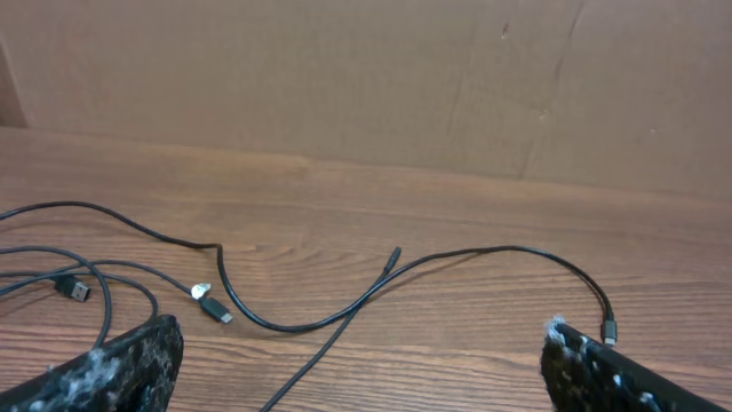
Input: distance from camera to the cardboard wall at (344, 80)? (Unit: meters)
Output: 0.559 meters from the camera.
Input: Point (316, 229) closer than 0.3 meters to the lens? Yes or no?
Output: no
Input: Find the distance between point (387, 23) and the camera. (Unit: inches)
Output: Around 20.6 inches.
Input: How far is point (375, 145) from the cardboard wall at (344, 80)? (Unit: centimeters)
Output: It comes to 11.4 centimeters.
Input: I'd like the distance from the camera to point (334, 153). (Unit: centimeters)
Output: Looks like 61.5 centimeters.
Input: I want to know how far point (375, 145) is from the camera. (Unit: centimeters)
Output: It's about 61.0 centimeters away.
